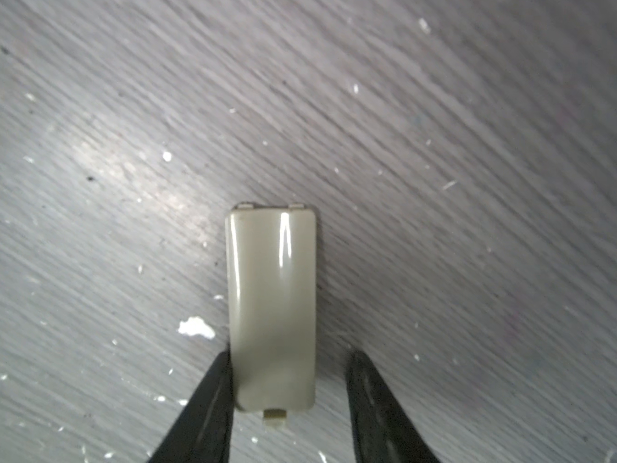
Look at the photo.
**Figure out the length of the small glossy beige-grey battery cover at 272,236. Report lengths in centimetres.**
5.9 centimetres

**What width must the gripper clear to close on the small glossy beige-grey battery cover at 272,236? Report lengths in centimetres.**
2.3 centimetres

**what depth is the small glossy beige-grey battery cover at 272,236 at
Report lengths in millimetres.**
79 millimetres

